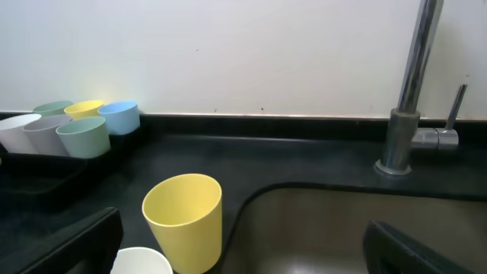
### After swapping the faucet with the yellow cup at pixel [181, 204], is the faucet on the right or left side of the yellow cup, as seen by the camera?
left

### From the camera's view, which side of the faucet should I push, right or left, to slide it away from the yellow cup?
left

